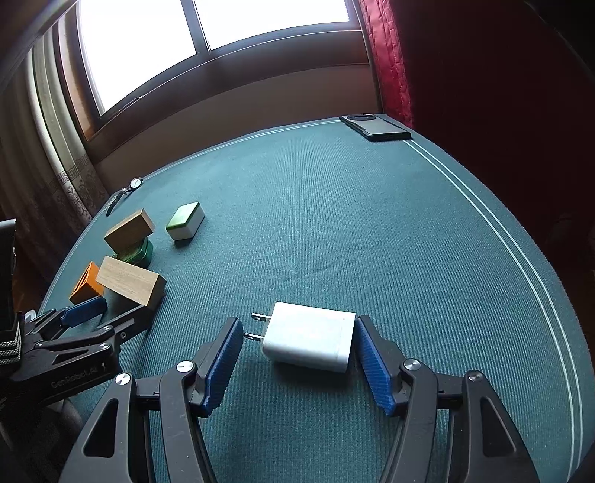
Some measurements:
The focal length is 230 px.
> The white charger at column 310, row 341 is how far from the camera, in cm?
10.3 centimetres
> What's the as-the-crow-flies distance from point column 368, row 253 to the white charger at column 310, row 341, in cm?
8.6 centimetres
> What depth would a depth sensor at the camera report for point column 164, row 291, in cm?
17.7 centimetres
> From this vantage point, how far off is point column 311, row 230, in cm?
18.9 centimetres
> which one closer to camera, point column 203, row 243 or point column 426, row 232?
point column 426, row 232
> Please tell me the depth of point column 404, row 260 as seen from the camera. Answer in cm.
15.0 centimetres
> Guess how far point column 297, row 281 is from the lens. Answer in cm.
15.7 centimetres
